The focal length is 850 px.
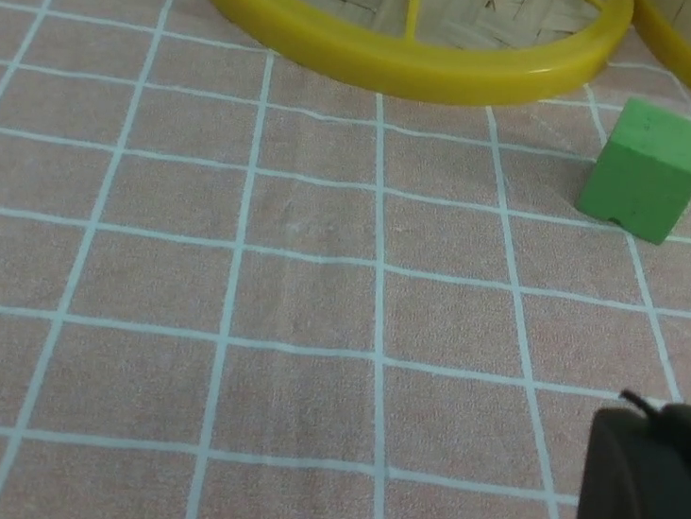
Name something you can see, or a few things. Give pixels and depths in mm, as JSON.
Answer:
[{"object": "pink checked tablecloth", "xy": [83, 331], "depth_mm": 245}, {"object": "small green cube", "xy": [647, 168], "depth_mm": 309}]

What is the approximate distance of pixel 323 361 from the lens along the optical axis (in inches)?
9.99

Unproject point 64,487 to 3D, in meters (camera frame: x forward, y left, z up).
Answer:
(0.211, 0.070, -0.057)

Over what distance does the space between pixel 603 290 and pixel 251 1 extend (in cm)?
18.7

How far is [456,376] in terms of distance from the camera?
26.0cm

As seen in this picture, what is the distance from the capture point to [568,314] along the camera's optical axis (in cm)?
28.8

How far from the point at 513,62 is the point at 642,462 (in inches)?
11.35

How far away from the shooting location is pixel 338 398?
0.25m

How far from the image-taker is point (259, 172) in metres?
0.31

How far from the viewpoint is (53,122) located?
1.004 ft

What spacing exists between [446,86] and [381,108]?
2.9 centimetres

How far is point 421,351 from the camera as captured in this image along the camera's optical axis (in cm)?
26.4

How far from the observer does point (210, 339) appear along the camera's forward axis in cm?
25.1

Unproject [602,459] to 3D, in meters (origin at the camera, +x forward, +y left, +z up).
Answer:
(0.109, -0.032, -0.025)

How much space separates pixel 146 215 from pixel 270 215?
1.66 inches

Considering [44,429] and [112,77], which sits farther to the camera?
[112,77]

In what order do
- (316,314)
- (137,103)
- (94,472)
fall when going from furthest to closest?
(137,103) → (316,314) → (94,472)
